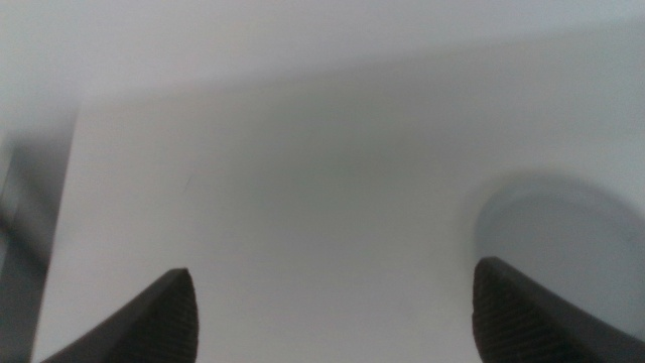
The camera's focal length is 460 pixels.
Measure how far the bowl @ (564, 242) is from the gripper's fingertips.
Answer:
Approx. 42.8 centimetres.
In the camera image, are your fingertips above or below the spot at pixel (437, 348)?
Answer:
Above.
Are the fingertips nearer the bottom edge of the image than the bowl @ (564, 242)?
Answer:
Yes.
